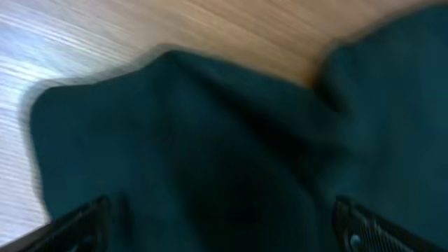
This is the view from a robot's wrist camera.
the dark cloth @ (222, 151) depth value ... 15.1 cm.
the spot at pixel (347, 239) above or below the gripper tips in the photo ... Below.
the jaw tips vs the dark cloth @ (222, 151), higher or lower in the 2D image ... Lower.
